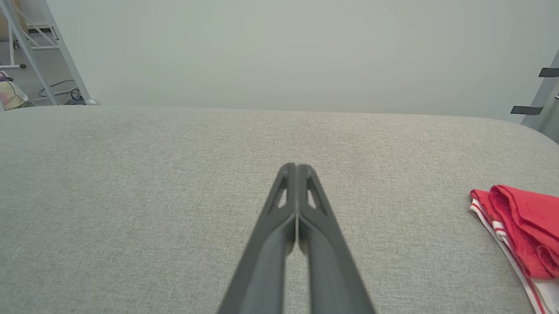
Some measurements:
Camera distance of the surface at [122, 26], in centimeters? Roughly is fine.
Depth: 67 centimeters.

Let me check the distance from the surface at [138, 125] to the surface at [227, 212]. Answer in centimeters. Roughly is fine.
About 27 centimeters apart.

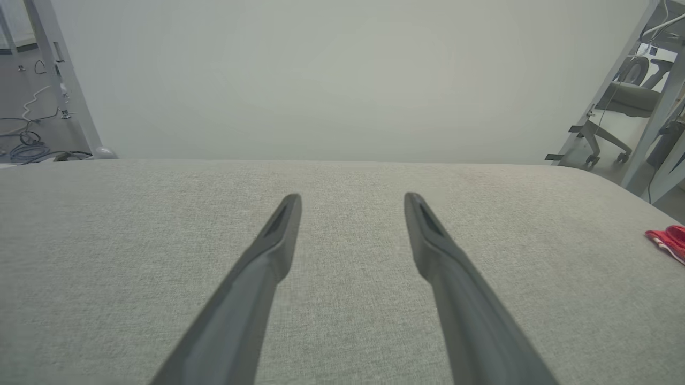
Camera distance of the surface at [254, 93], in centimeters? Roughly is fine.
Depth: 53 centimeters.

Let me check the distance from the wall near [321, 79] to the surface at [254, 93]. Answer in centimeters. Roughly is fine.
About 14 centimeters apart.

